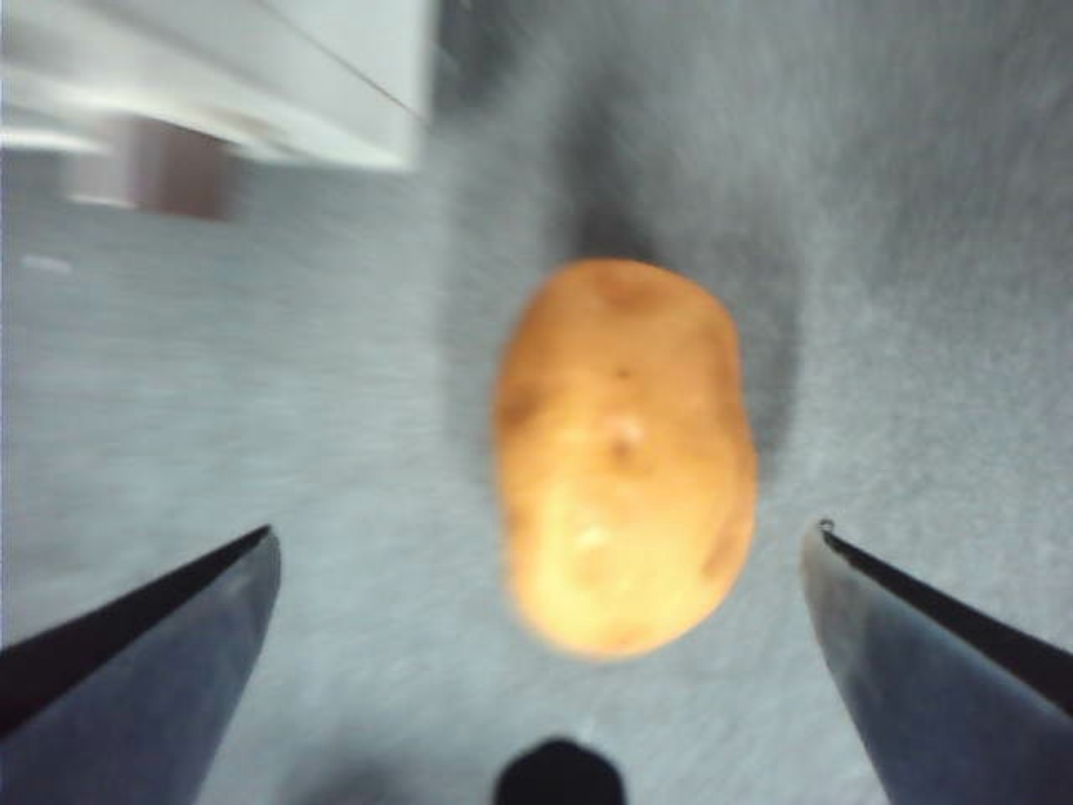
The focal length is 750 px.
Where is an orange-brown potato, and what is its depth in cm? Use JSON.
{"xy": [624, 455], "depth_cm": 15.3}
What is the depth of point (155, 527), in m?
0.244
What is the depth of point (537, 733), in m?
0.232
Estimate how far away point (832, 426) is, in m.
0.208
